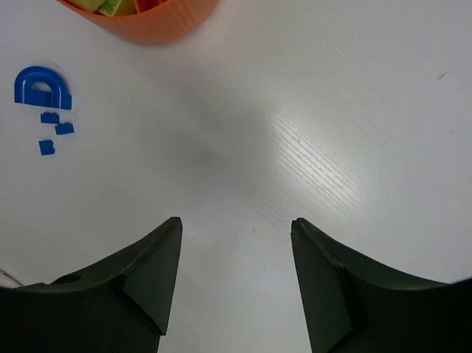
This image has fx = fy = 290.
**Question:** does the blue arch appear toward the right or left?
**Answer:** left

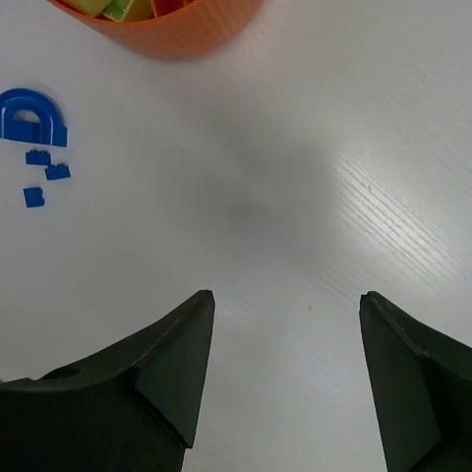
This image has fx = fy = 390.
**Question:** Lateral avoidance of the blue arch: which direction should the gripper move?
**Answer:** right

